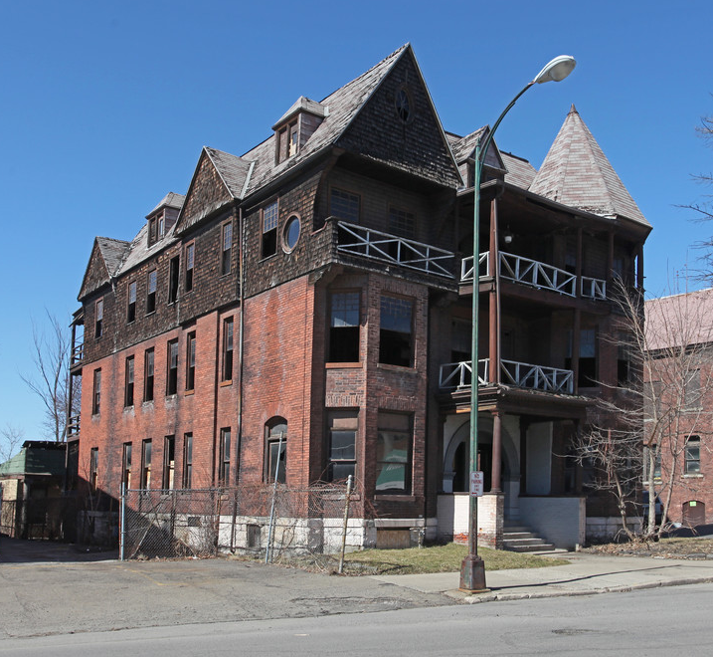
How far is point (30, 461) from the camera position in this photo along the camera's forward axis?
41.5 metres

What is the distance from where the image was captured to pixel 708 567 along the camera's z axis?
19.5m

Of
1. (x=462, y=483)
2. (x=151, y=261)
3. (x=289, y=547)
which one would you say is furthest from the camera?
(x=151, y=261)

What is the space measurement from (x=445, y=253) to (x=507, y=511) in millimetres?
8174

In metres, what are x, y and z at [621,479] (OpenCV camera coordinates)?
(8.66, 4.93, 26.79)

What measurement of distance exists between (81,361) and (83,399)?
2.29 metres

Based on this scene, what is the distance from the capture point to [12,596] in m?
14.3

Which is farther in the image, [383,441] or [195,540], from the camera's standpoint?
[195,540]

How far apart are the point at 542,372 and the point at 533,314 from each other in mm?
3546

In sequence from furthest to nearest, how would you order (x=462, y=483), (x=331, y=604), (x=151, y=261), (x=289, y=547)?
1. (x=151, y=261)
2. (x=462, y=483)
3. (x=289, y=547)
4. (x=331, y=604)

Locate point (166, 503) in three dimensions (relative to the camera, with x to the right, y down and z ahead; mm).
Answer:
(-6848, 6293, 29731)

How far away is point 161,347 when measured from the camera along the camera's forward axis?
104 ft

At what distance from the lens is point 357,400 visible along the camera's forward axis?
2169cm

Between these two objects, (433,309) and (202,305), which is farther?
(202,305)

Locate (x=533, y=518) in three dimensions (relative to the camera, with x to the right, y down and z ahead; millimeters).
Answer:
(5383, 5760, 24916)

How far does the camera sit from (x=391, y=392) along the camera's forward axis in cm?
2219

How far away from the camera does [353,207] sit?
2345 centimetres

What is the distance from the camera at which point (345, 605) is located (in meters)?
13.6

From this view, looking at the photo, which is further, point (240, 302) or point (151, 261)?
point (151, 261)

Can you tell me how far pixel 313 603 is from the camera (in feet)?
45.1

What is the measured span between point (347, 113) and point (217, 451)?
11.4 metres

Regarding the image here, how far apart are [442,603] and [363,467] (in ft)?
24.4

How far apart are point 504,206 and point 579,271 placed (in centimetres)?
340
